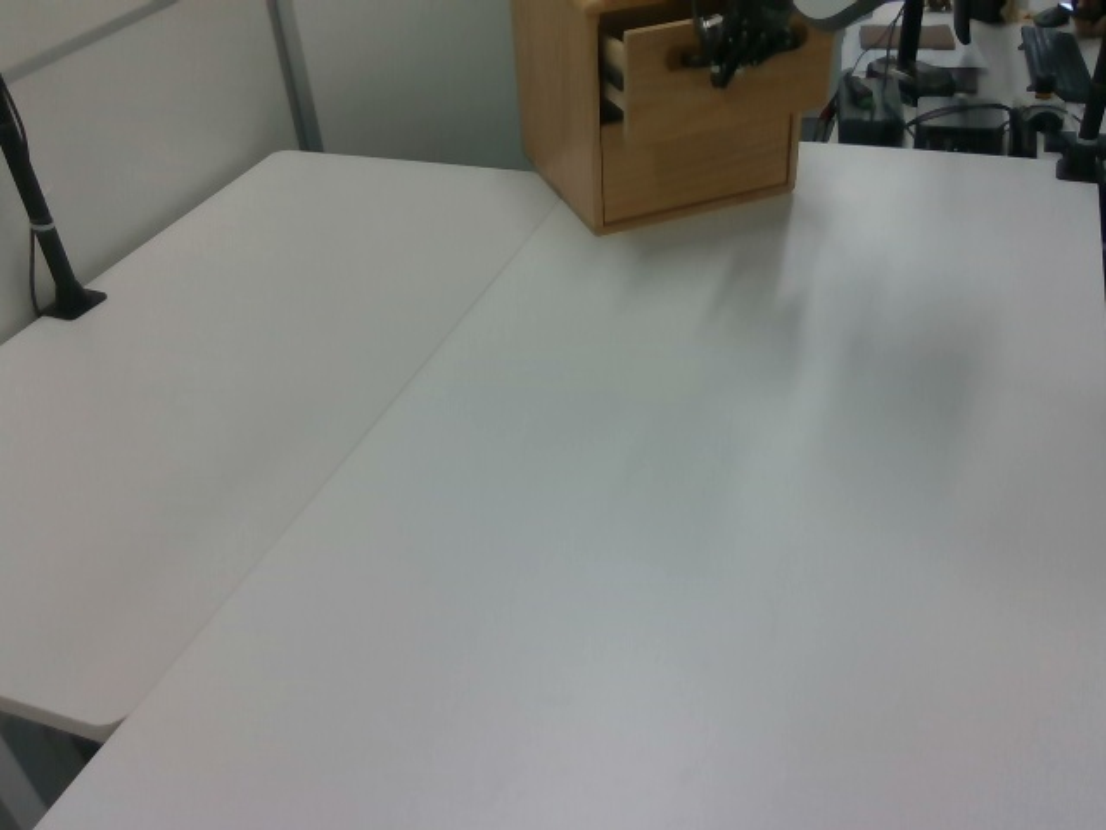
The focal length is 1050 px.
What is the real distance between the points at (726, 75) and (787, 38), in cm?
8.9
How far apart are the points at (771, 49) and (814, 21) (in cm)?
24.1
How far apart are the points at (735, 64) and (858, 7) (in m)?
0.304
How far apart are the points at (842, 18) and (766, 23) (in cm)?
19.0
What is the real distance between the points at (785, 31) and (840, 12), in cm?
26.0
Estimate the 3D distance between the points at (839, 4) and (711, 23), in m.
0.252
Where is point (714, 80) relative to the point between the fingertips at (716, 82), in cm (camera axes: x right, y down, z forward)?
-0.4, 0.2, -1.4
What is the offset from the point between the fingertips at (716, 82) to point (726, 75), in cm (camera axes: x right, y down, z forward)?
1.1, -0.4, -1.6
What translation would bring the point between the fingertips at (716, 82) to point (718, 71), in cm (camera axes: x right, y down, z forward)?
-0.2, -0.4, -2.8
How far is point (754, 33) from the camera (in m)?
1.297
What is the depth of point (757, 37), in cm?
129.5
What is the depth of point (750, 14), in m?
1.244
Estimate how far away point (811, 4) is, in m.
1.073
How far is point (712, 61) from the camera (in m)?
1.326
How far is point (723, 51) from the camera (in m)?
1.338
